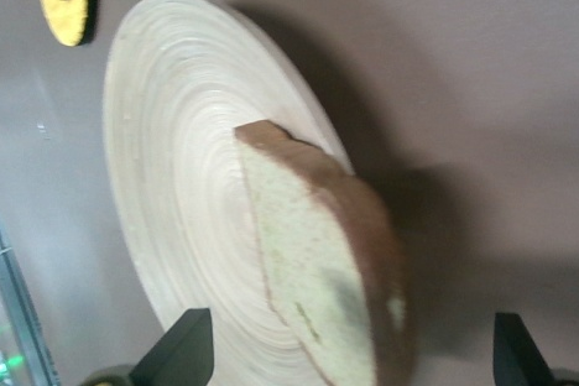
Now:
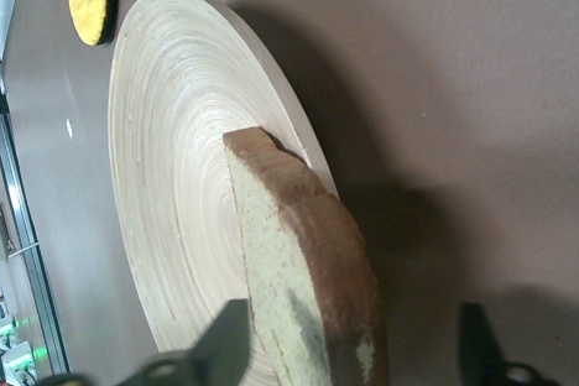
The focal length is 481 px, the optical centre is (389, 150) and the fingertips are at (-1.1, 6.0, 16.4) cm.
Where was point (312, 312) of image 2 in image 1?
[349, 276]
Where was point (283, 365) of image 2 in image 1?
[310, 331]
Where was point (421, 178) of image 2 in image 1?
[422, 159]
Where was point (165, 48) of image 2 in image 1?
[164, 50]
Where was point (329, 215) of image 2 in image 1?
[359, 194]
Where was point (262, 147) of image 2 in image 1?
[276, 138]
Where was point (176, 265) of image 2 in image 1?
[180, 255]
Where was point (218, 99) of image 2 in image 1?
[221, 95]
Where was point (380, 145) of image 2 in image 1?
[383, 131]
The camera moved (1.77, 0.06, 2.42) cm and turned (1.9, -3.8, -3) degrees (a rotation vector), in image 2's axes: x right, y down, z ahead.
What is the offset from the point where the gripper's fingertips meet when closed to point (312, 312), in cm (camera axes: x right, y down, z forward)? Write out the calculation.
Same point in image 1: (349, 276)
Lens distortion: small
With the camera's turn undone = (349, 276) rotated by (-1.9, 3.8, 3) degrees = (374, 291)
Disparity in x = 374 - 312 = 62 px
Pixels from centre = 374 - 389 = -15 px
Depth = (focal length * move right - pixels from centre * move ahead) / disparity = (481 * 1.77 - (-15) * 2.42) / 62 = (851.37 - (-36.3)) / 62 = 887.67 / 62 = 14.3 cm
Right of the camera = (x - centre x) * depth / focal length = (312 - 389) * 14.3 / 481 = -2.3 cm
Down from the camera = (y - centre y) * depth / focal length = (312 - 150) * 14.3 / 481 = 4.8 cm
Offset = (right, down, depth) - fingertips = (-2.3, 4.8, 14.3) - (-1.1, 6.0, 16.4) = (-1.2, -1.2, -2.1) cm
Would closing now pinch that exact spot? maybe
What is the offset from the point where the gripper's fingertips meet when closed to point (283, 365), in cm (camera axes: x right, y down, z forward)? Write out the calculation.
Same point in image 1: (310, 331)
Lens distortion: small
With the camera's turn undone = (310, 331) rotated by (-1.9, 3.8, 3) degrees = (332, 344)
Disparity in x = 332 - 283 = 49 px
Pixels from centre = 332 - 389 = -57 px
Depth = (focal length * move right - pixels from centre * move ahead) / disparity = (481 * 1.77 - (-57) * 2.42) / 49 = (851.37 - (-137.94)) / 49 = 989.31 / 49 = 20.2 cm
Right of the camera = (x - centre x) * depth / focal length = (283 - 389) * 20.2 / 481 = -4.5 cm
Down from the camera = (y - centre y) * depth / focal length = (365 - 150) * 20.2 / 481 = 9.0 cm
Offset = (right, down, depth) - fingertips = (-4.5, 9.0, 20.2) - (-1.1, 6.0, 16.4) = (-3.4, 3.0, 3.8) cm
Would closing now pinch that exact spot? no
